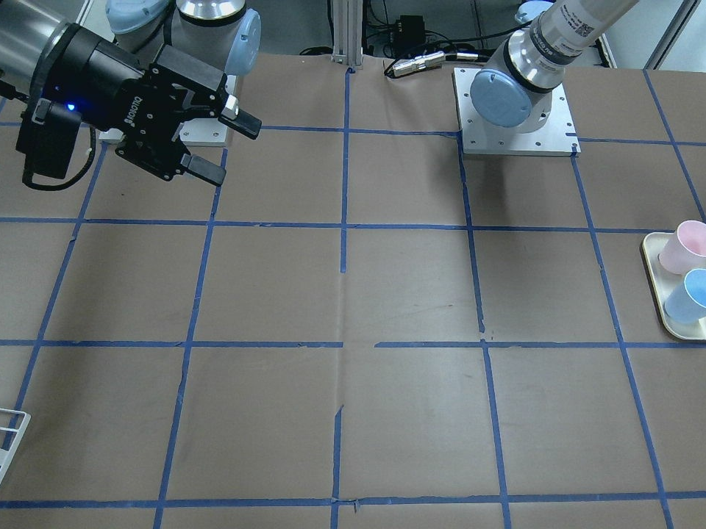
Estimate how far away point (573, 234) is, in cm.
98.5
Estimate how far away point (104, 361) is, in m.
0.822
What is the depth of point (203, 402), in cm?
79.5
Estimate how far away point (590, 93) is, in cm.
118.0
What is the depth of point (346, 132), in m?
1.087
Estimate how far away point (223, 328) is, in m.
0.859
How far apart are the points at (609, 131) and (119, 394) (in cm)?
108.7
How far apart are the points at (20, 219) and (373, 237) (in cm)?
65.1
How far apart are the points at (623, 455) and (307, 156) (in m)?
0.777
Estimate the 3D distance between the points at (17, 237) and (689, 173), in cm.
132.5
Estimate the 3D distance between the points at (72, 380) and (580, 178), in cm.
99.3
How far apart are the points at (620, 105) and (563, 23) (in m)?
0.492
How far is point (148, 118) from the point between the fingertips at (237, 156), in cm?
8.9
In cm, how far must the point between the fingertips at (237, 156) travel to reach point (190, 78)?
10.0
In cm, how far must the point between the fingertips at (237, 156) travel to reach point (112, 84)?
12.6
